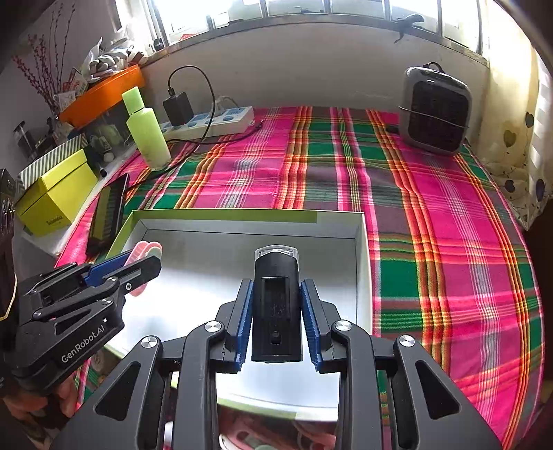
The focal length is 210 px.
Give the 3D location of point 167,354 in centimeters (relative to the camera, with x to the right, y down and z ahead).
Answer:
(-4.0, 4.6, 6.3)

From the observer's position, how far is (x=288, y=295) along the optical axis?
10.8 centimetres

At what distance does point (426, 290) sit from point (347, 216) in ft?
0.320

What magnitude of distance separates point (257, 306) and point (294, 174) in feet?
0.598

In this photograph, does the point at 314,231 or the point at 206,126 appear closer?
the point at 314,231

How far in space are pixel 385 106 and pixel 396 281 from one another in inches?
17.93

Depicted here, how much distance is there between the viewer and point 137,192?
0.293 meters

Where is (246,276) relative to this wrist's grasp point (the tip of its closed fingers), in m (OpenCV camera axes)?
(-0.025, 0.001, 0.049)

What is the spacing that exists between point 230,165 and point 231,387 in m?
0.259

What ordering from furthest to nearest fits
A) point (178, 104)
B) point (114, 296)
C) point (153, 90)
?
1. point (153, 90)
2. point (178, 104)
3. point (114, 296)

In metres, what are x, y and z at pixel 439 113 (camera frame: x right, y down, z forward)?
(0.235, -0.170, 0.199)

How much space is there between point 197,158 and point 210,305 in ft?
0.803

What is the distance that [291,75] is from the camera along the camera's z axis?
0.400 m

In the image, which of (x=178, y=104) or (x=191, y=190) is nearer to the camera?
(x=191, y=190)

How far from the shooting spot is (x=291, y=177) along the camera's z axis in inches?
9.72

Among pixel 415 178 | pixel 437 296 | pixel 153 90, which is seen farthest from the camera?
pixel 153 90

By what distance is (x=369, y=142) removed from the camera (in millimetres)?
283

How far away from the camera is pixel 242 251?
194mm

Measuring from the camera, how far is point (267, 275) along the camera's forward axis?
0.375 ft

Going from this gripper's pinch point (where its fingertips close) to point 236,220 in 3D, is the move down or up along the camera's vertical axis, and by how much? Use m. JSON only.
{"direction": "up", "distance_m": 0.047}

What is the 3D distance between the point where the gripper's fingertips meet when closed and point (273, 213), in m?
0.070

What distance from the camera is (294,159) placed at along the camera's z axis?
0.270 metres

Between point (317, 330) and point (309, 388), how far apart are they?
0.083m

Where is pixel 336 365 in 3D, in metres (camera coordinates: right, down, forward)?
(0.022, 0.047, 0.063)

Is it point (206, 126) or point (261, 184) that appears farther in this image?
point (206, 126)

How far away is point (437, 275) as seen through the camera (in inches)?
5.81

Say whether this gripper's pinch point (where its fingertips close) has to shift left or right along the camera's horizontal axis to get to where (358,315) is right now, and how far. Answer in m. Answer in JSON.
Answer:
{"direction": "right", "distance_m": 0.059}
